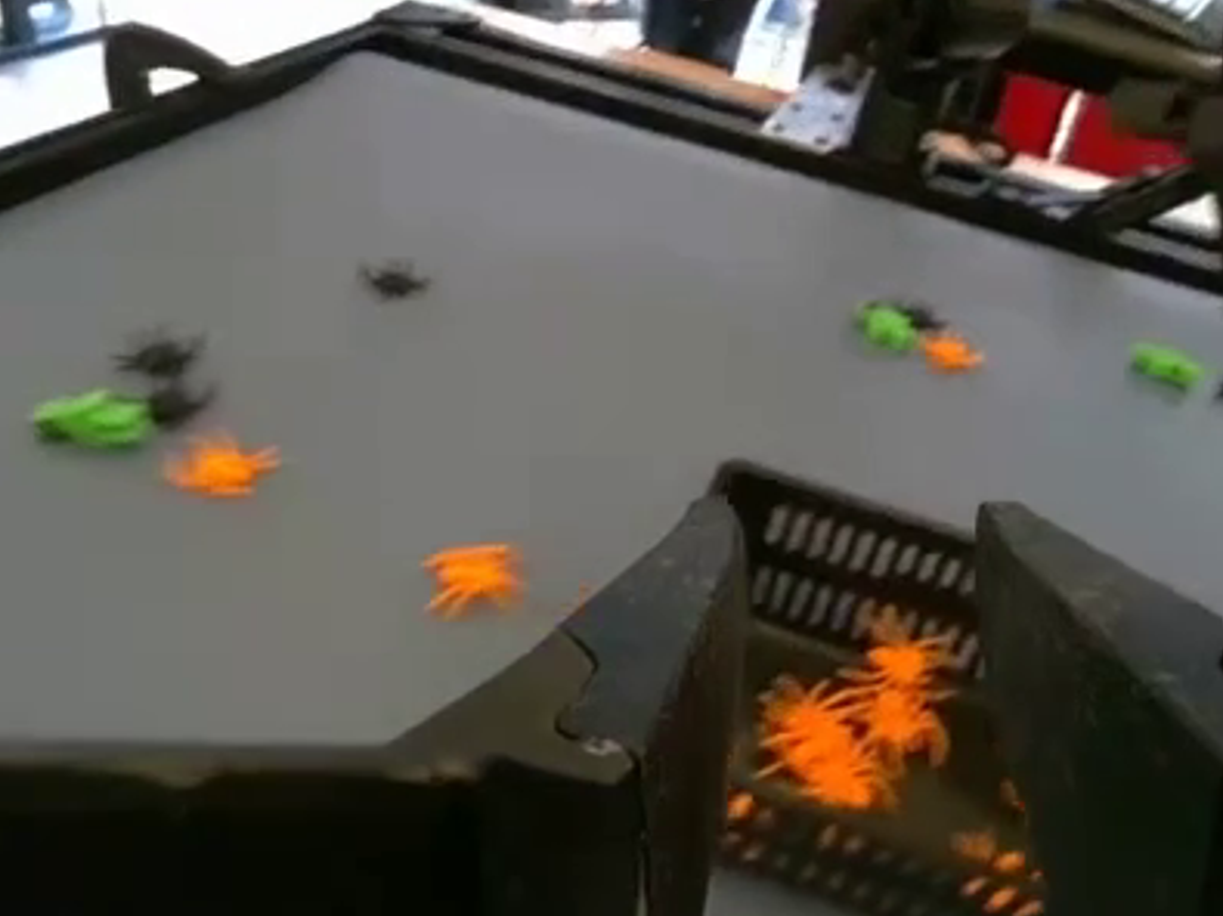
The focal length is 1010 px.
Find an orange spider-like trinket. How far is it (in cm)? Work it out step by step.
Location: (475, 570)
Opposite edges: (440, 583), (517, 572)
Size in the image = √((517 - 440)² + (583 - 572)²) = 78 px
Actual size ≈ 2.4 cm
Distance from the camera = focal length · actual size / size in the image = 1010 · 2.4 / 78 = 31.1 cm
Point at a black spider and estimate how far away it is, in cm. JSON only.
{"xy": [159, 357], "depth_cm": 38.3}
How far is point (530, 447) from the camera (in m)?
0.39
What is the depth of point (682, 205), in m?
0.59
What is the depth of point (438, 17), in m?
0.73
